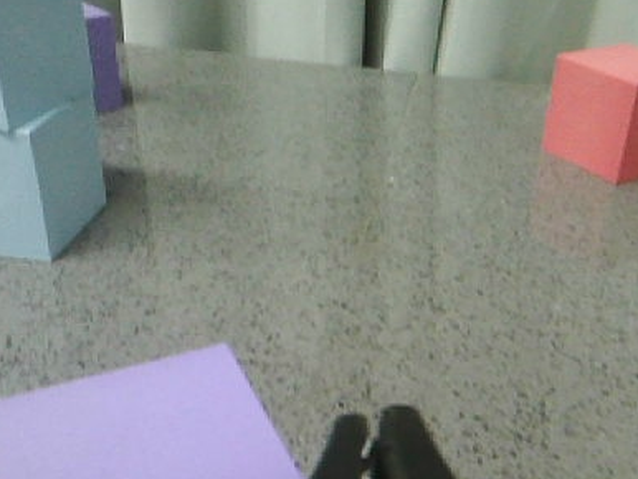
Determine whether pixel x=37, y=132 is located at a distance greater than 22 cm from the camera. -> Yes
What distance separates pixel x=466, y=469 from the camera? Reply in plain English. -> Pixel x=466, y=469 sits 26.4 cm from the camera.
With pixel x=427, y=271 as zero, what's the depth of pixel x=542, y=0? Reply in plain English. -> Along the depth axis, pixel x=542, y=0 lies beyond pixel x=427, y=271 by 23.4 cm.
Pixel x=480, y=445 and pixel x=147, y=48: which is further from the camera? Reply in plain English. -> Between pixel x=480, y=445 and pixel x=147, y=48, the more distant from the lens is pixel x=147, y=48.
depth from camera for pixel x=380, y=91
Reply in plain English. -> The scene depth at pixel x=380, y=91 is 58.9 cm.
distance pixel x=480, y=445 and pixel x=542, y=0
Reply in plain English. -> The real-world distance between pixel x=480, y=445 and pixel x=542, y=0 is approximately 43.1 cm.
